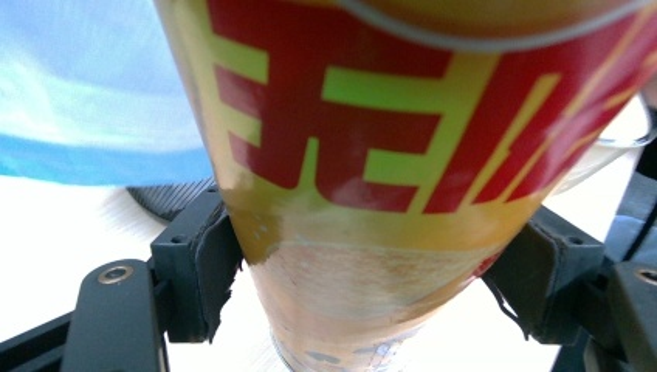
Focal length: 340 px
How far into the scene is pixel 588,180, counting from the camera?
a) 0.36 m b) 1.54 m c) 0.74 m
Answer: a
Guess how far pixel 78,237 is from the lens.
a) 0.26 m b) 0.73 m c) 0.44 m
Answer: a
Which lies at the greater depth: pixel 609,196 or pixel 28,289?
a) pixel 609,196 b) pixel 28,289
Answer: a
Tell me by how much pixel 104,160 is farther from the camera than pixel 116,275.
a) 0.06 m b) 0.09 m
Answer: b
